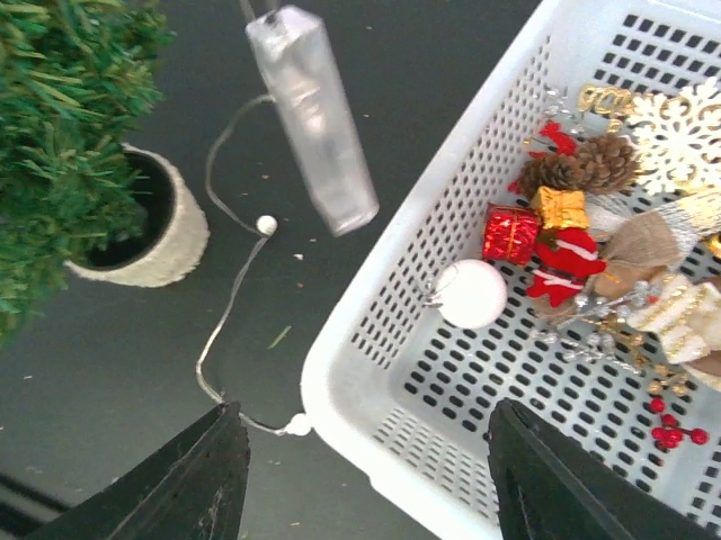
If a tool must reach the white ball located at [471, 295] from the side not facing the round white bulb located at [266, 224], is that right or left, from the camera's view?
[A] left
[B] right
[B] right
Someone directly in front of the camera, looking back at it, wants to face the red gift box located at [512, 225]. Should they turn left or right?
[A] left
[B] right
[A] left
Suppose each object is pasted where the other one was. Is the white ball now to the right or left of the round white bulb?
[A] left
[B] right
[A] left
